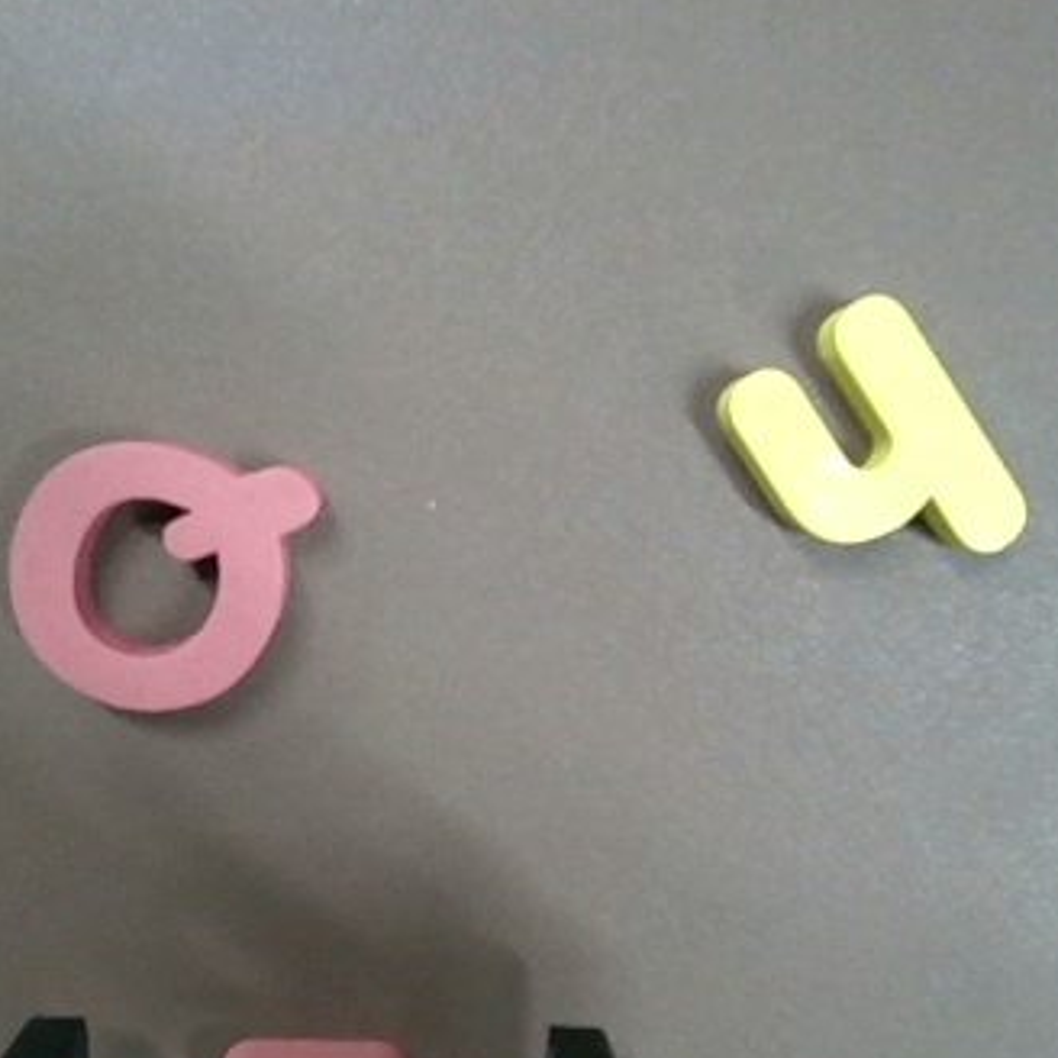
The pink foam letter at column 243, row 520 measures 3.2cm across.
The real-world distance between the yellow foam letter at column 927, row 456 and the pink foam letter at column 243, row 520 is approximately 8.0cm.
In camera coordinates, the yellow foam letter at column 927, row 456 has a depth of 14.4cm.
